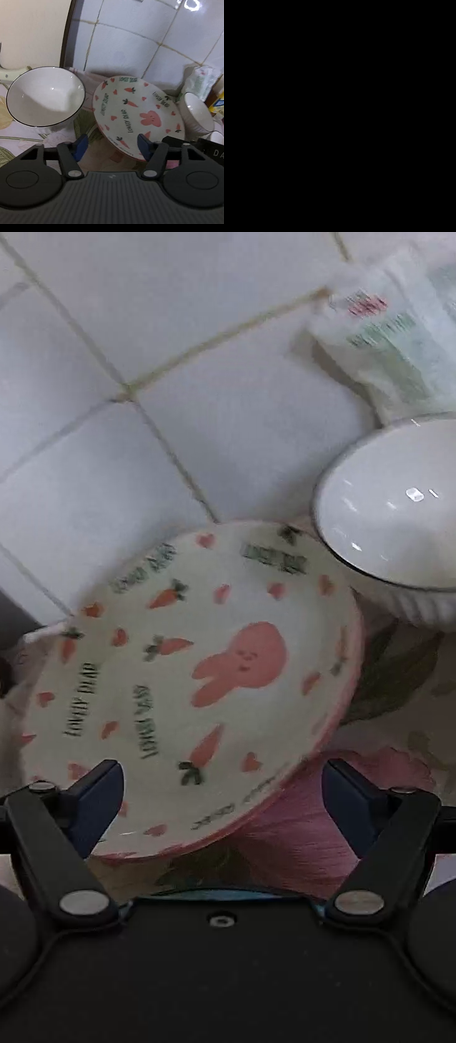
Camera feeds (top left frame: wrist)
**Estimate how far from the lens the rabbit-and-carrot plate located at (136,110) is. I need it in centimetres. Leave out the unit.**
27.1

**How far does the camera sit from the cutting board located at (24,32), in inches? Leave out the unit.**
6.5

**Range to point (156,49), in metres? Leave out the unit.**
0.260

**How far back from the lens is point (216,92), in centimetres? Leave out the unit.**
32.0

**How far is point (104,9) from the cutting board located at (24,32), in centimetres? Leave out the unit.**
16.3

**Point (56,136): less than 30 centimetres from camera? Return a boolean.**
True

